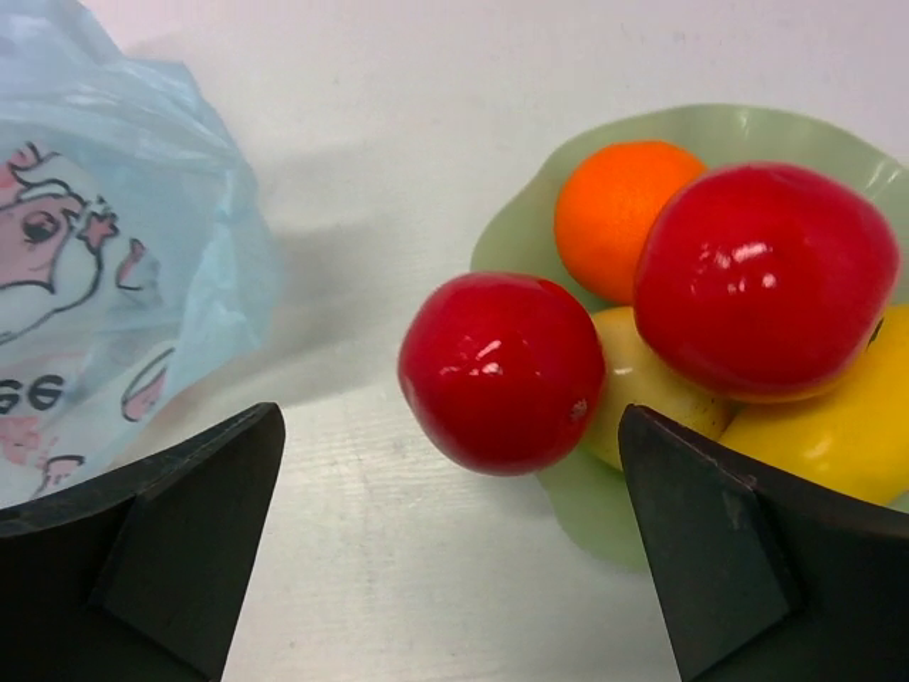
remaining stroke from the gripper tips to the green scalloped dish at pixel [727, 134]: 0.171 metres
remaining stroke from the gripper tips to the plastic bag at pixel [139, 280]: 0.182 metres
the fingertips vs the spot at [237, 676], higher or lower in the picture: higher
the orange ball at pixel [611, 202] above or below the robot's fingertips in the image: above
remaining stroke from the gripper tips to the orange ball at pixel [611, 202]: 0.113 metres
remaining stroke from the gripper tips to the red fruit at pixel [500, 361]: 0.030 metres
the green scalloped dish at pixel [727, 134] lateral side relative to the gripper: right
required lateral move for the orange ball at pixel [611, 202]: right
